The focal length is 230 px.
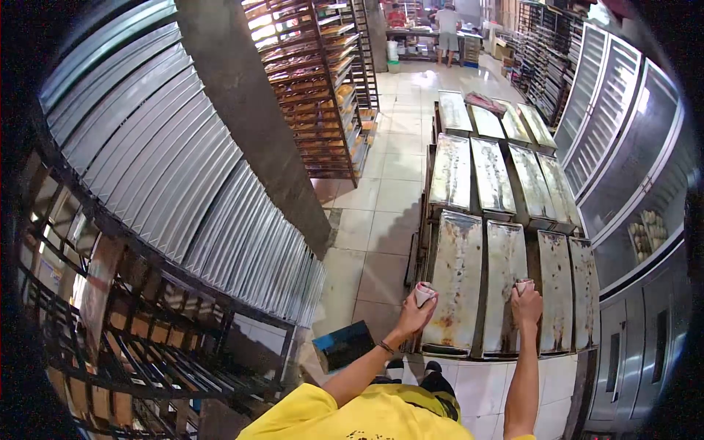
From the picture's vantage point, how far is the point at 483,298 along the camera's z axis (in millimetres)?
527

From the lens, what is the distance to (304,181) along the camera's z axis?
1.315 meters

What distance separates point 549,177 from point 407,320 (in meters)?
0.832

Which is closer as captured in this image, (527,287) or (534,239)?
(527,287)

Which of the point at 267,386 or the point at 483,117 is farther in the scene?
the point at 267,386

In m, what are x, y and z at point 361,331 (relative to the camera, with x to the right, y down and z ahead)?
(0.027, 0.721, 1.403)

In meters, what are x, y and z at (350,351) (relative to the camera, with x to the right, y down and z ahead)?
(-0.049, 0.911, 1.439)

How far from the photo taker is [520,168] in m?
0.749

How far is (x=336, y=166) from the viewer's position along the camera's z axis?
2124mm

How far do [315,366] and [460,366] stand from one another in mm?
1007

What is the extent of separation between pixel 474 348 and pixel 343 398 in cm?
37.8

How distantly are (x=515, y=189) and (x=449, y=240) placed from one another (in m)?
0.384

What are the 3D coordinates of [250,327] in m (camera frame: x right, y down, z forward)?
(-0.876, 0.835, 1.548)

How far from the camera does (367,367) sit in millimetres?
438

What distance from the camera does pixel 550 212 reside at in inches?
23.91

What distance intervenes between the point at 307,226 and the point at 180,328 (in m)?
1.293

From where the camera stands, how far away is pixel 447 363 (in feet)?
3.985

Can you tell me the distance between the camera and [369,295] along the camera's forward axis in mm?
1547

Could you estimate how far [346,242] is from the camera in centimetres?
185.5

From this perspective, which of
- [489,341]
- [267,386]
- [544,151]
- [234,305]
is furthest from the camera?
[234,305]

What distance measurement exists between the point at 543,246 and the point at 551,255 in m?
0.043

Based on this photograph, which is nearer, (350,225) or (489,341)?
(489,341)

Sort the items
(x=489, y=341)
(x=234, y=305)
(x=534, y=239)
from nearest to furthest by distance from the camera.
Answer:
1. (x=489, y=341)
2. (x=534, y=239)
3. (x=234, y=305)
